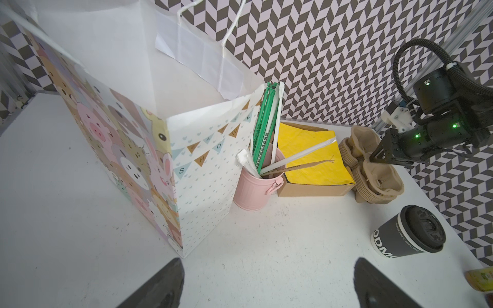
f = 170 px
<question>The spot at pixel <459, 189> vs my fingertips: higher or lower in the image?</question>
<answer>The spot at pixel <459, 189> is higher in the image.</answer>
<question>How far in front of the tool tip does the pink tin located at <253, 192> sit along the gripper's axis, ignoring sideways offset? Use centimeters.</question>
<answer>22.3 cm forward.</answer>
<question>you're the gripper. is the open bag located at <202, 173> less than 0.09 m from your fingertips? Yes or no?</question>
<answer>no</answer>
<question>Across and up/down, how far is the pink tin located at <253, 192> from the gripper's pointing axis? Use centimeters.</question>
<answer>Go 1.9 cm to the left and 10.2 cm down.</answer>
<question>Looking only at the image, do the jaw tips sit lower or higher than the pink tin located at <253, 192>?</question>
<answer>In the image, the jaw tips appear lower than the pink tin located at <253, 192>.</answer>
